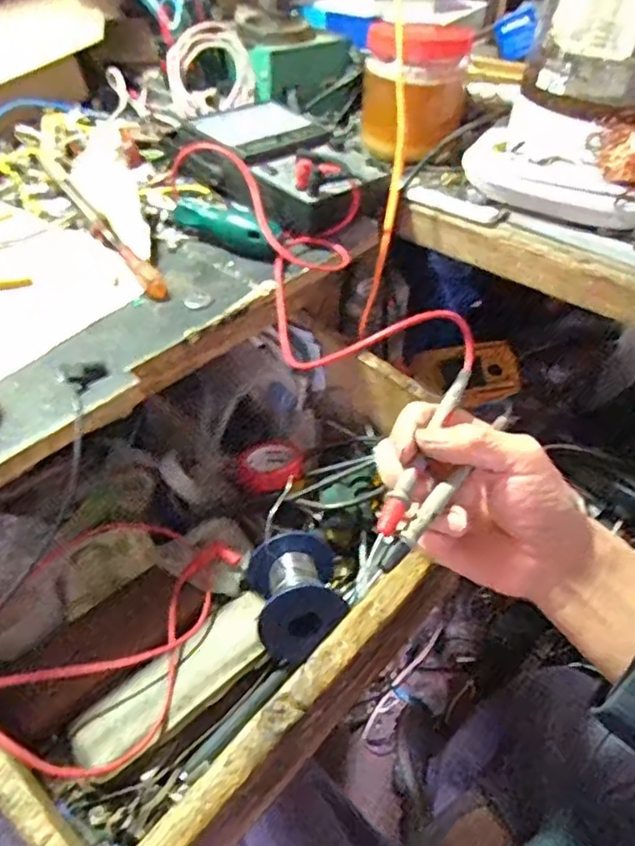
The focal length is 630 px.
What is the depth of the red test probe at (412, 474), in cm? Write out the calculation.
Endpoints: (465, 366), (380, 534)
Real size ~ 10.5 cm
Apparent size = sqrt((465 - 380)**2 + (534 - 366)**2) = 188 px
Depth = focal length * real size / apparent size = 630 * 10.5 / 188 = 35.2 cm
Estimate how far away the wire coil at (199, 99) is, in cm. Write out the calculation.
Endpoints: (201, 22), (224, 110)
Real size ~ 9.1 cm
Apparent size = sqrt((224 - 201)**2 + (110 - 22)**2) = 91 px
Depth = focal length * real size / apparent size = 630 * 9.1 / 91 = 63.0 cm
